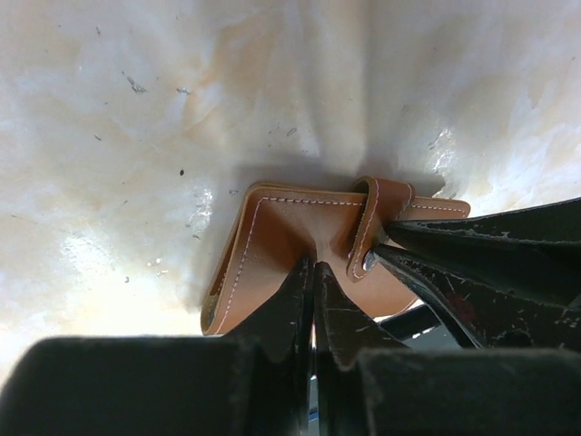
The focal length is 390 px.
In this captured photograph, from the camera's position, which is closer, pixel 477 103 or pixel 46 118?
pixel 46 118

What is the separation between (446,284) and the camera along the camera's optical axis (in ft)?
0.350

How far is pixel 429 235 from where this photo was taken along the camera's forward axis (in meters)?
0.130

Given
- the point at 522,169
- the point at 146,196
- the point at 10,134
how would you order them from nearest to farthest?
1. the point at 10,134
2. the point at 146,196
3. the point at 522,169

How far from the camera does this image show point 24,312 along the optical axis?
0.141m

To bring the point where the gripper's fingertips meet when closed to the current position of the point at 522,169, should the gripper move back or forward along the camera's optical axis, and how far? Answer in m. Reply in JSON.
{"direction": "forward", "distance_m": 0.032}

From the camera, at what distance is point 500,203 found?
0.194m

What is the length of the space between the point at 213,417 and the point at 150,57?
92 mm

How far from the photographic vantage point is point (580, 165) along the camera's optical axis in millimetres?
195

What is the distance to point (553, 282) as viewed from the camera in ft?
0.324

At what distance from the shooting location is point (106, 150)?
0.361ft

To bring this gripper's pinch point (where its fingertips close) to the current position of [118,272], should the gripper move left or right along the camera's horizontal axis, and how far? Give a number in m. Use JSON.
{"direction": "left", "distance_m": 0.069}

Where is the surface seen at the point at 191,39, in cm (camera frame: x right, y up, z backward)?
(-2.4, 4.4, -9.7)

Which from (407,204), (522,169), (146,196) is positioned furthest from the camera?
(522,169)

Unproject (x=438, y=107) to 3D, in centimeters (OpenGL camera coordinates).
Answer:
(5.3, 4.0, -13.8)

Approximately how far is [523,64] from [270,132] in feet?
0.316

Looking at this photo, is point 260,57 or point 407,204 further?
point 407,204

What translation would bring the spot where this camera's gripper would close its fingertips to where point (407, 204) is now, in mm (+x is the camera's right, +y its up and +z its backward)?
(37, 24, -1)

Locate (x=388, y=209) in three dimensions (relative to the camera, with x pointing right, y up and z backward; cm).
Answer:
(3.7, 0.3, -14.6)

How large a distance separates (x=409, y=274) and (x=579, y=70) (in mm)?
111

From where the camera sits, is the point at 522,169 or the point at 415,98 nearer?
the point at 415,98

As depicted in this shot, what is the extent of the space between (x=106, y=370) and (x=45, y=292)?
127mm

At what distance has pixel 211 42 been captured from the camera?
0.326ft

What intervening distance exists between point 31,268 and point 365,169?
0.118 metres

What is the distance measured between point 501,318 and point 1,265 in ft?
0.467

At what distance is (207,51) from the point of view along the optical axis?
101 mm

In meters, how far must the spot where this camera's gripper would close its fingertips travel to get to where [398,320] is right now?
0.130
